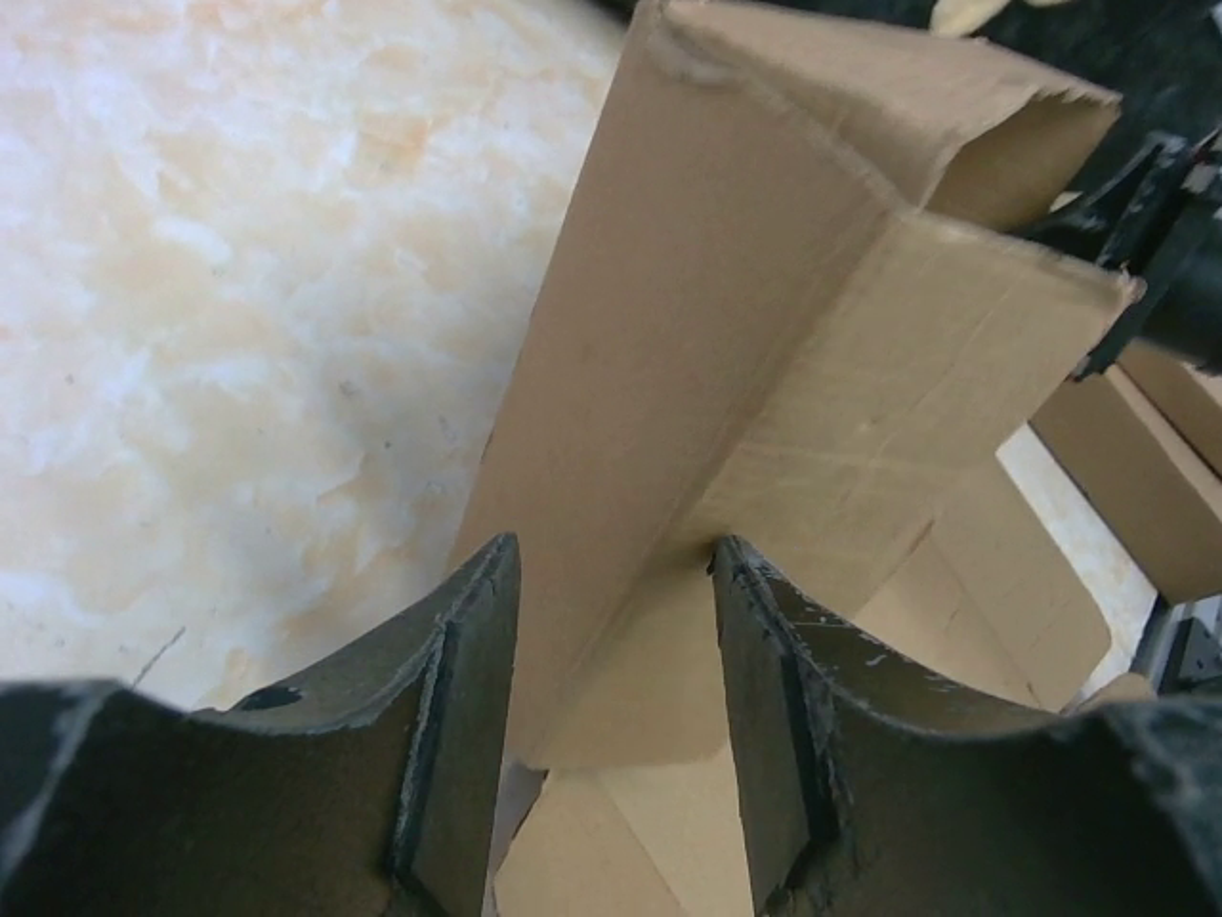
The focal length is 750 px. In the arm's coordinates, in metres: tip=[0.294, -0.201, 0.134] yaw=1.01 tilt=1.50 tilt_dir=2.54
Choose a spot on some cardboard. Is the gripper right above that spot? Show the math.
Cardboard: pixel (791, 333)
Going straight down, the gripper lands at: (625, 555)
Offset right in the picture ~ 0.002 m
Offset up in the picture ~ 0.014 m
Picture right, in the arm's axes = (cos(yaw), sin(yaw)) = (cos(1.01), sin(1.01)) = (0.532, 0.847)
Picture up, in the arm's axes = (-sin(yaw), cos(yaw)) = (-0.847, 0.532)
Move = offset right * picture right + offset up * picture up = 0.002 * (0.532, 0.847) + 0.014 * (-0.847, 0.532) = (-0.011, 0.009) m
Target = tip + move = (0.294, -0.201) + (-0.011, 0.009) = (0.283, -0.192) m
Length of the move = sqrt((-0.011)**2 + 0.009**2) = 0.014 m
Lined up (within 0.02 m)? 0.014 < 0.02, so yes
